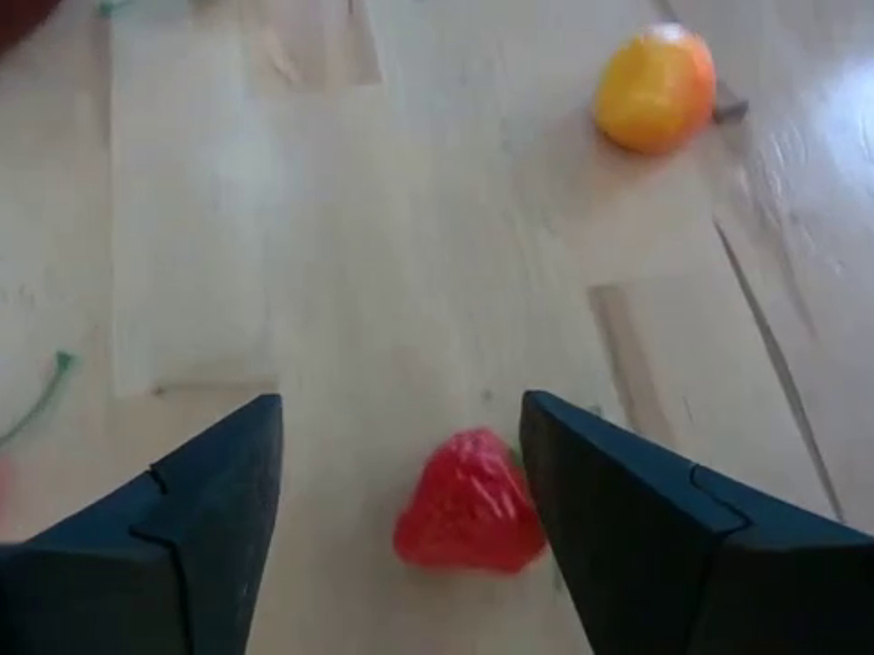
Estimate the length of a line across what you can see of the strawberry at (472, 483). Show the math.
Actual span ≈ 2.9 cm
Opposite edges: (468, 570), (476, 430)
Span in pixels = √((476 − 468)² + (570 − 430)²) = 140 px
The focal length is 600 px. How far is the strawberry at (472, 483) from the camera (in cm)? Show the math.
Distance from the camera = focal length × actual span ÷ span in pixels = 600 × 2.9 ÷ 140 = 12.4 cm
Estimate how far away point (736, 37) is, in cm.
19.5
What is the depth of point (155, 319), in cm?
16.2
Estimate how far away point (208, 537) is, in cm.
6.8
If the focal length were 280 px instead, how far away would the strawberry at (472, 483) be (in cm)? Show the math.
Distance from the camera = focal length × actual span ÷ span in pixels = 280 × 2.9 ÷ 140 = 5.8 cm
